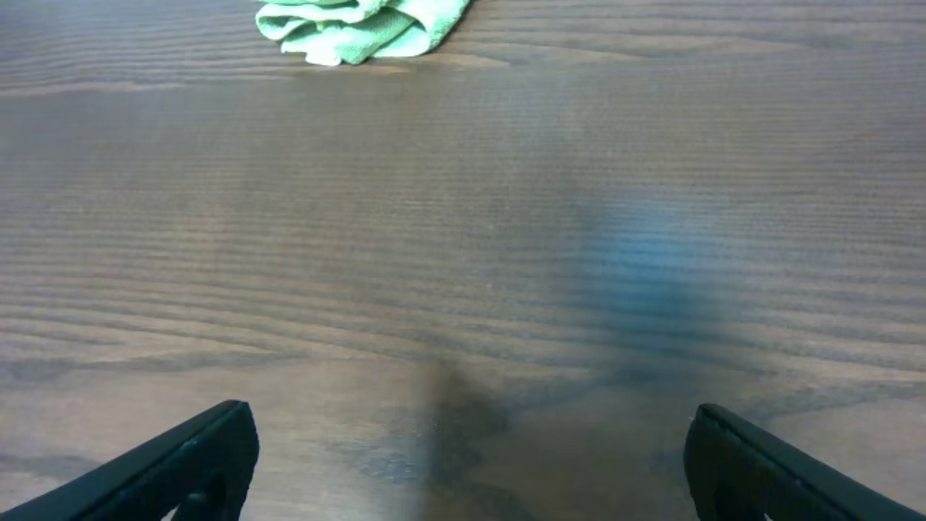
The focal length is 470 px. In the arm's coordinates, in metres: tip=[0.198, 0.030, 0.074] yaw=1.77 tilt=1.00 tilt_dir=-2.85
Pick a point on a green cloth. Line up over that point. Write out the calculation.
Green cloth: at (349, 31)
Spot straight below the gripper: (495, 477)
Error right in the image ≈ -0.081 m
Error up in the image ≈ 0.246 m
Image right, in the arm's axes = (cos(yaw), sin(yaw)) = (cos(1.77), sin(1.77)) = (-0.198, 0.980)
Image up, in the arm's axes = (-sin(yaw), cos(yaw)) = (-0.980, -0.198)
Move = error right × image right + error up × image up = -0.081 × (-0.198, 0.980) + 0.246 × (-0.980, -0.198) = (-0.225, -0.128) m
Goal = tip + move = (0.198, 0.030) + (-0.225, -0.128) = (-0.027, -0.098) m
Distance to move = √((-0.225)² + (-0.128)²) = 0.259 m
Already lined up (within 0.02 m)? 0.259 ≥ 0.02, so no
